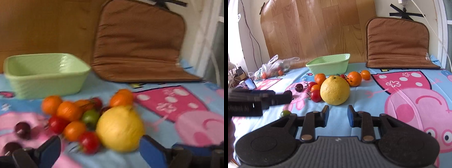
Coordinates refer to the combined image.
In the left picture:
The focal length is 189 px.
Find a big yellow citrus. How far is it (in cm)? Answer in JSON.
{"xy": [120, 128], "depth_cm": 22.5}
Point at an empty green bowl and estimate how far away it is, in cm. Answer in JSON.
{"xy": [45, 75], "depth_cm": 31.6}
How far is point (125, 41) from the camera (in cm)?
57.1
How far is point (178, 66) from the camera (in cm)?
67.4
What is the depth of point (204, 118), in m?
0.350
